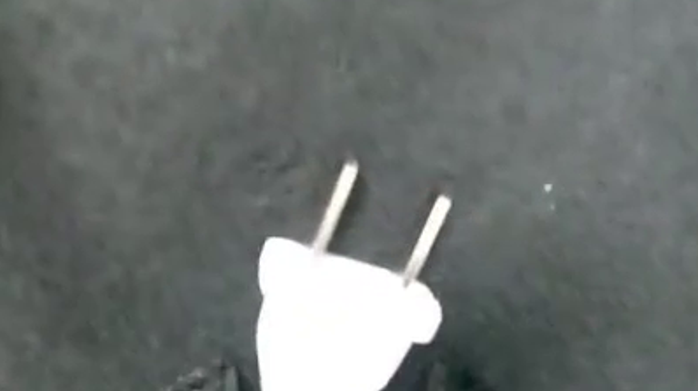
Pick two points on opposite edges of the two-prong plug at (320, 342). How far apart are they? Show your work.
Real span: about 2.1 cm
Opposite edges: (257, 336), (407, 352)
Span in pixels = sqrt((407 - 257)^2 + (352 - 336)^2) = 151 px
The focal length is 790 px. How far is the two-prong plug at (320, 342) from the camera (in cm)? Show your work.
Distance = focal length * real span / span in pixels = 790 * 2.1 / 151 = 11.0 cm
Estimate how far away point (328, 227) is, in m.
0.10
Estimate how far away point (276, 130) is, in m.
0.10
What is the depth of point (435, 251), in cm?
10.5
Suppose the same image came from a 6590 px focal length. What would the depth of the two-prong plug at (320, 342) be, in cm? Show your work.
Distance = focal length * real span / span in pixels = 6590 * 2.1 / 151 = 91.6 cm
